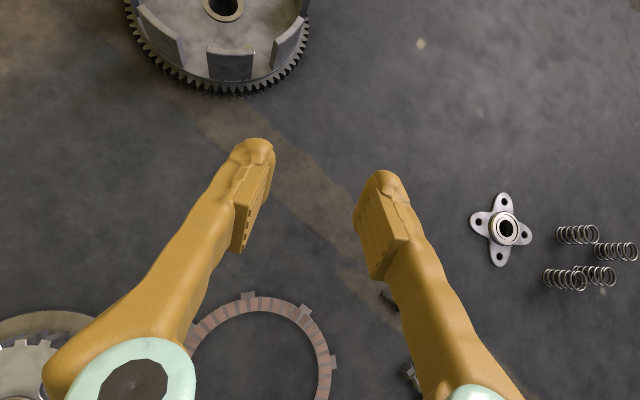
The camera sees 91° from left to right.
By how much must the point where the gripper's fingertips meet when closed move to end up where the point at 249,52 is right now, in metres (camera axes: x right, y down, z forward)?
(-0.045, -0.092, 0.074)

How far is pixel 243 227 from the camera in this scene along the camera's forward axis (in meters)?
0.100

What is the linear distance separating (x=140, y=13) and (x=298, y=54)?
0.375 feet

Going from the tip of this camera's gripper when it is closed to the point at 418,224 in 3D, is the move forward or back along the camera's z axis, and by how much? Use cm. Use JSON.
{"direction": "back", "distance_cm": 2.0}

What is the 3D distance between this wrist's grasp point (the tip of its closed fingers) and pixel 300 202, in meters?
0.117

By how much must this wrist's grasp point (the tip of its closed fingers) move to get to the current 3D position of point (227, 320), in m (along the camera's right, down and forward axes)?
(-0.064, 0.091, 0.089)

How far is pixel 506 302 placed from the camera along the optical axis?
0.944ft

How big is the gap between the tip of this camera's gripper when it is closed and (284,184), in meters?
0.117

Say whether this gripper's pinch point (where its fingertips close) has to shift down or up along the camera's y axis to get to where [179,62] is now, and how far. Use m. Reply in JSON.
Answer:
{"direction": "up", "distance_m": 0.091}

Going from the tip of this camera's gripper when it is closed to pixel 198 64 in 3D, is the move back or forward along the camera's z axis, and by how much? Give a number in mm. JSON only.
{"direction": "forward", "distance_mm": 97}

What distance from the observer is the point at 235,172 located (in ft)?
0.355

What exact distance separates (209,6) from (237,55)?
3.07 inches

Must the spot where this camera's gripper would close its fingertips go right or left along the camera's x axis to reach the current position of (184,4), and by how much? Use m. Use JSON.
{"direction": "left", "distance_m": 0.100}

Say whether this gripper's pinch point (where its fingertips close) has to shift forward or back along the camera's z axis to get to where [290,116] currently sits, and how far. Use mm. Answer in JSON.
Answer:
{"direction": "forward", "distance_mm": 124}

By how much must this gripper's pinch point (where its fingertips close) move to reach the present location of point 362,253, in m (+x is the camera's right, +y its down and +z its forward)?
(0.036, 0.049, 0.123)

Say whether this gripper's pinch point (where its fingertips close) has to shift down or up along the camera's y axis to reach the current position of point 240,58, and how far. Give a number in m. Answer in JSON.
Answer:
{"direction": "up", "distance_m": 0.089}

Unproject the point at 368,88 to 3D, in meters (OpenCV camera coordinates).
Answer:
(0.043, -0.100, 0.283)

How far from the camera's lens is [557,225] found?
31.7 cm

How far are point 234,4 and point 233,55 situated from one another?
79 millimetres

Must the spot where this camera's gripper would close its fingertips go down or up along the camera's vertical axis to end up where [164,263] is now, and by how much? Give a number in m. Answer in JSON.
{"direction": "down", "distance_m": 0.020}
